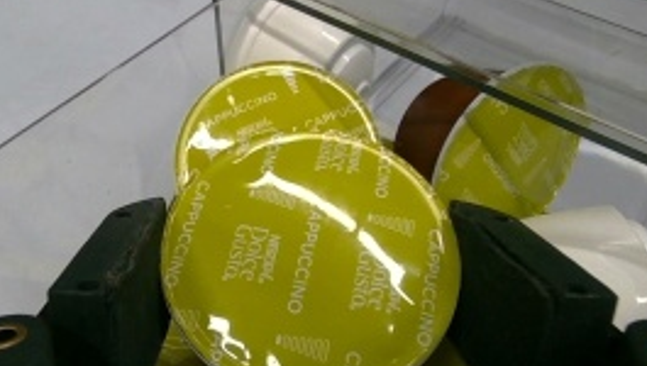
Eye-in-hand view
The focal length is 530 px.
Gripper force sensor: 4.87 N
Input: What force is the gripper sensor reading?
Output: The gripper force sensor reads 4.87 N.
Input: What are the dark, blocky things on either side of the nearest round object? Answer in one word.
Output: Gripper
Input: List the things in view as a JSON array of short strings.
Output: ["coffee capsules", "gripper jaws", "clear container"]
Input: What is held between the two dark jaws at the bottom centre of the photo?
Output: a coffee capsule
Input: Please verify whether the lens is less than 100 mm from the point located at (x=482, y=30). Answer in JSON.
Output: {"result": false}
